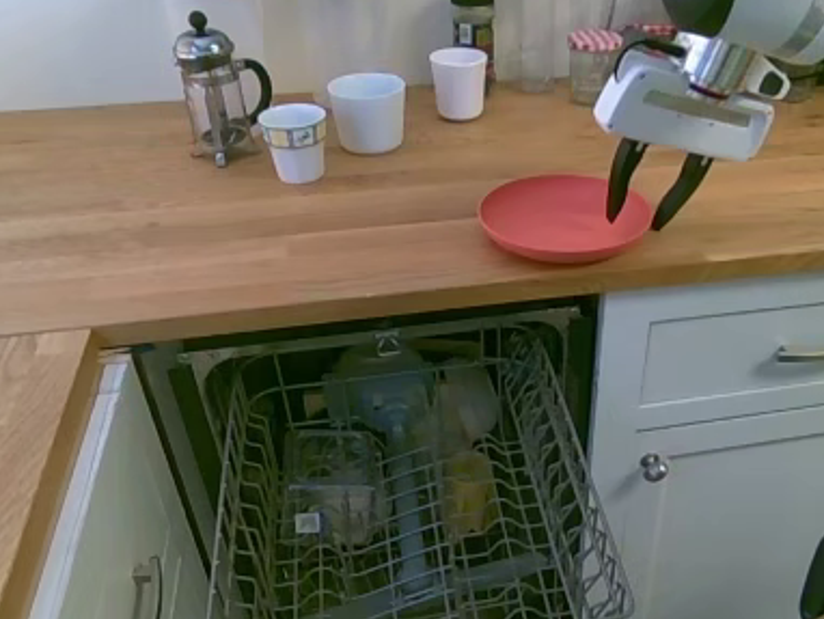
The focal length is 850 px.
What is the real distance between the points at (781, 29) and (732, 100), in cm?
16.1
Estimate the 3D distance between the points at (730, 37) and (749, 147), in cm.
21.6
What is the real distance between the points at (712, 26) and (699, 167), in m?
0.23
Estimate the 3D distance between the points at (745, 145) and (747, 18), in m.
0.23
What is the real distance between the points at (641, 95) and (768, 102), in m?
0.15
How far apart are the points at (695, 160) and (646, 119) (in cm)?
9.7
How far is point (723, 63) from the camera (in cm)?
81.7
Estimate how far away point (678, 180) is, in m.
0.95
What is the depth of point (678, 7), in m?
0.70
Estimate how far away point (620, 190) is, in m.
0.91
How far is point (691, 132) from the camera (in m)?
0.89
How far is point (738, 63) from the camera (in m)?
0.82
